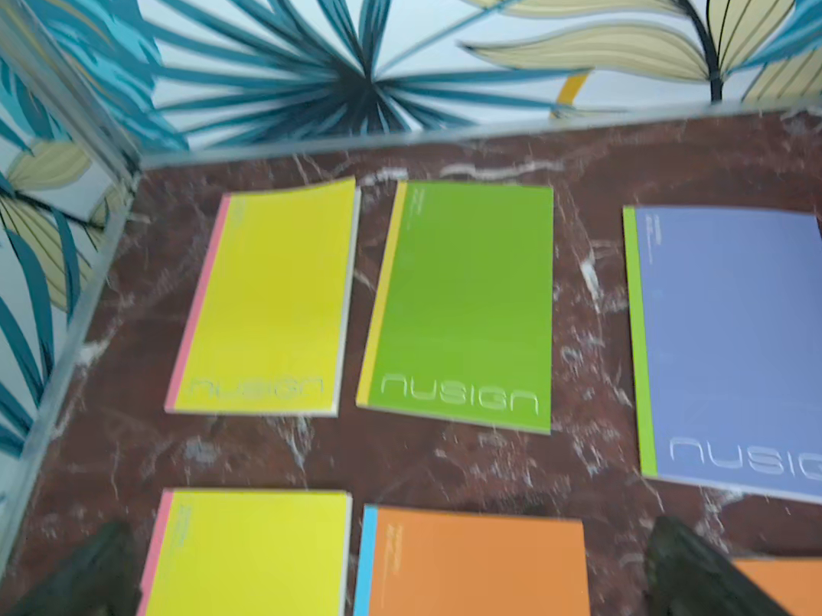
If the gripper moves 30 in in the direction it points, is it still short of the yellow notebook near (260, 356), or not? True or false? false
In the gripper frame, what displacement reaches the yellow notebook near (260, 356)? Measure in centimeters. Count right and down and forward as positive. -10.8, 19.0, 29.0
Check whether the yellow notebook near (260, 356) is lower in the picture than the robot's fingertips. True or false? false
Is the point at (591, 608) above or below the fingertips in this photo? below
